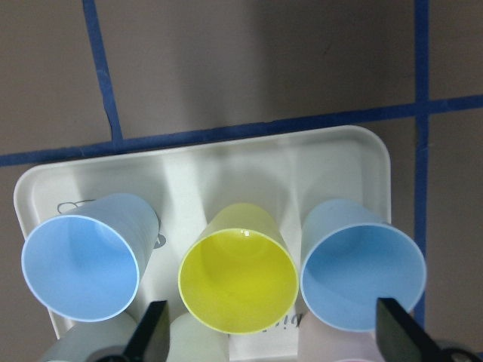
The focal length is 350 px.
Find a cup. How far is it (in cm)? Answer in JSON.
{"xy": [86, 256], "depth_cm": 26.4}
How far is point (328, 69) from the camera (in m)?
0.262
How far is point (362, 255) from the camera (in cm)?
27.3
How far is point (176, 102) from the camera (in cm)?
27.2
